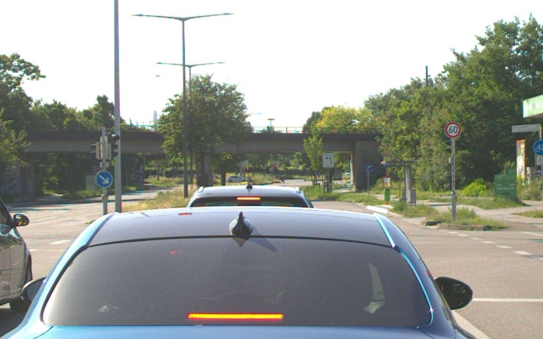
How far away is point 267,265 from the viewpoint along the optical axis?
497 cm

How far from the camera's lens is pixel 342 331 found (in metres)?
4.82

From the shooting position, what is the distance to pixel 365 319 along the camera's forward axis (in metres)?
4.96

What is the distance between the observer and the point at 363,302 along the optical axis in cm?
501

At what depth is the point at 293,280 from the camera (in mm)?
4718

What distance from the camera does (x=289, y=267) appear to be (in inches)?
203

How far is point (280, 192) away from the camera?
614 inches
